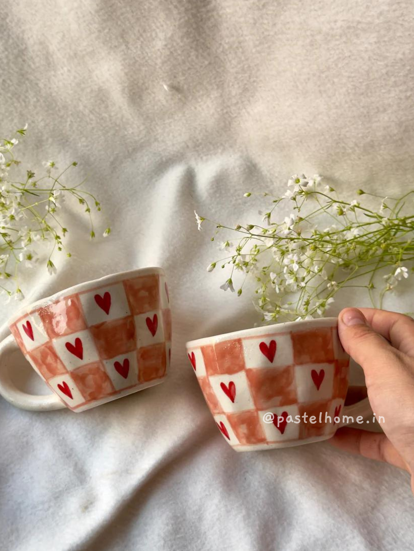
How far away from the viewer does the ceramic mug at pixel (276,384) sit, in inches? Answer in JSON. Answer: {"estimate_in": 22}
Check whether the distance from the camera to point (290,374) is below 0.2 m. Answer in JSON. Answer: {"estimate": false}
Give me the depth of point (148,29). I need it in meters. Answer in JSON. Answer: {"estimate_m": 0.64}
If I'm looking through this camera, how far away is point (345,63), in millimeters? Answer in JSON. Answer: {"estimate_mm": 613}
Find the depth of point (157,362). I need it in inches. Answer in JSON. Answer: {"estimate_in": 24}
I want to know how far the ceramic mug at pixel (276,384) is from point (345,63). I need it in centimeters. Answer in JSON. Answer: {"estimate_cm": 23}
